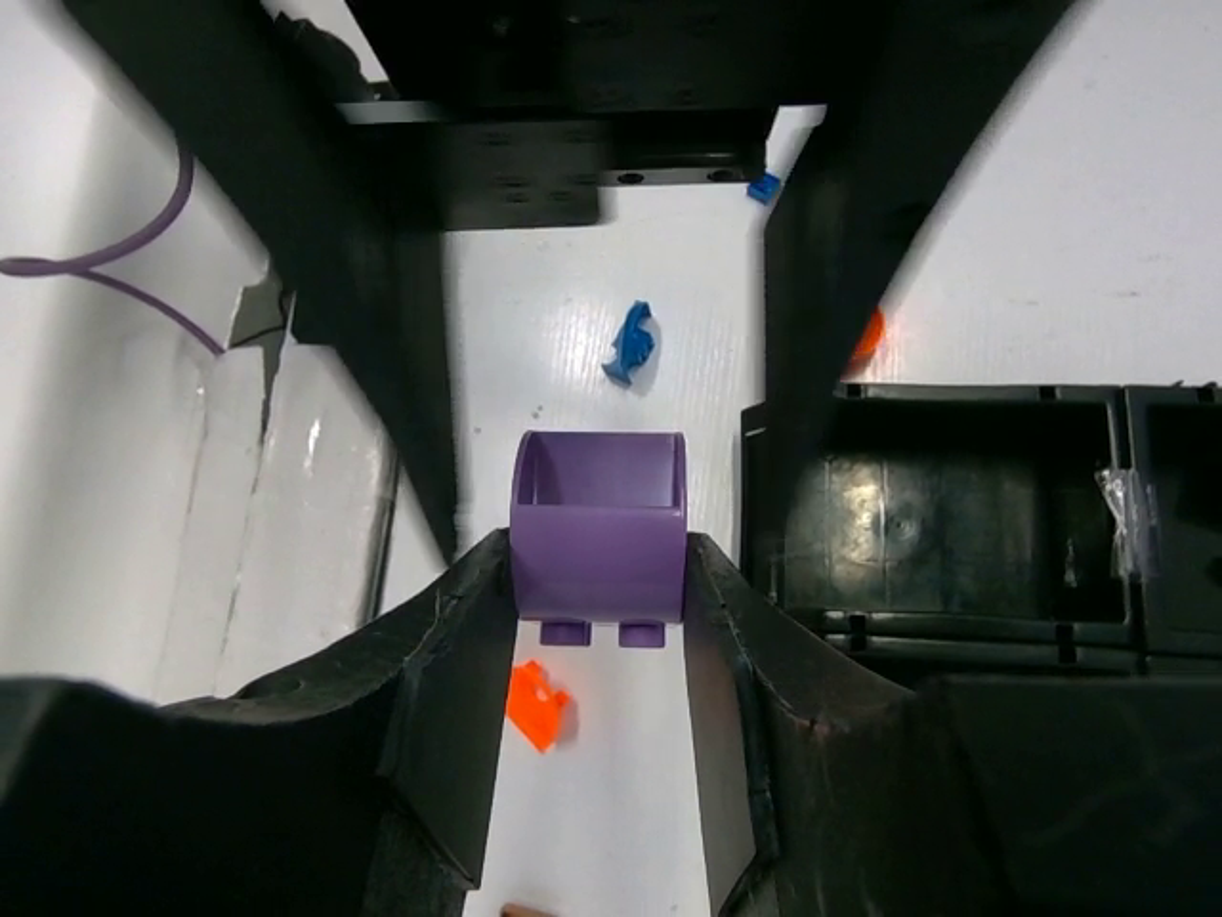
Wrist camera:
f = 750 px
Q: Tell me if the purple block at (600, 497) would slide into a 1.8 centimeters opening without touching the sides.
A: No.
